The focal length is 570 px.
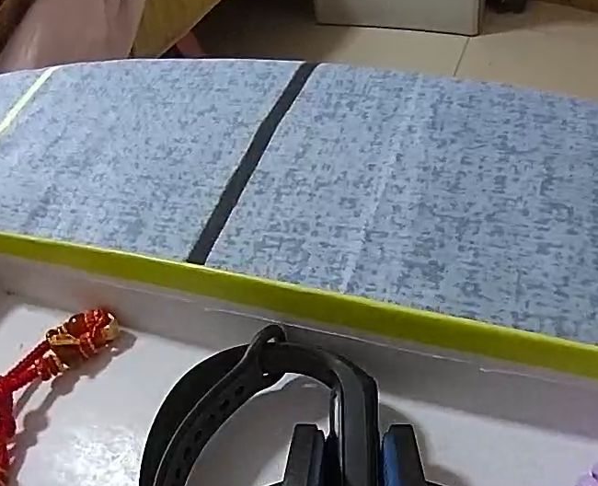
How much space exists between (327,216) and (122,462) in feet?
0.319

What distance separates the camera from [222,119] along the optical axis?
22.5cm

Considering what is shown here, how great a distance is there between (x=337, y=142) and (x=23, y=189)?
0.448 ft

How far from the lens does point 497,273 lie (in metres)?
0.157

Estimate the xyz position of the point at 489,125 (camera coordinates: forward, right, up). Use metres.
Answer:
(0.196, 0.069, 0.044)

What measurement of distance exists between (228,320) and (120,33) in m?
0.697

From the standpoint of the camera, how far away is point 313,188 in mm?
191

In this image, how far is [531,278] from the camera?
15.3cm

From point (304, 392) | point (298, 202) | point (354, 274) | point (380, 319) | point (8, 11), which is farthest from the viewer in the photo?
point (8, 11)

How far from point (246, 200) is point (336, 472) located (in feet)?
0.352

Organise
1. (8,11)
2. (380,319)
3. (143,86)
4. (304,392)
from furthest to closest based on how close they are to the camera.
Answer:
(8,11) → (143,86) → (304,392) → (380,319)

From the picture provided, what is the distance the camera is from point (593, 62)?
3.525 ft

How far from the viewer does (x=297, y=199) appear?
189mm

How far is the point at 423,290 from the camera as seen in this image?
0.518 feet

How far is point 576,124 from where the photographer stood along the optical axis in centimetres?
19.2

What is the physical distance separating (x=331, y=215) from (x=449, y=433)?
81mm

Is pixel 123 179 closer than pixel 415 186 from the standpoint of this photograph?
No

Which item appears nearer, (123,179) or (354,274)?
(354,274)

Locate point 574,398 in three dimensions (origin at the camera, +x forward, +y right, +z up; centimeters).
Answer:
(11.1, 6.1, -3.4)

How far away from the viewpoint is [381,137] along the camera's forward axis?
20.0 centimetres

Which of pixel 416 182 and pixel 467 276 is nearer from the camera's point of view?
pixel 467 276

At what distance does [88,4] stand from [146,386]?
0.658 m

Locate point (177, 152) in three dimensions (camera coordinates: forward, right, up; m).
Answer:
(0.218, -0.048, 0.036)
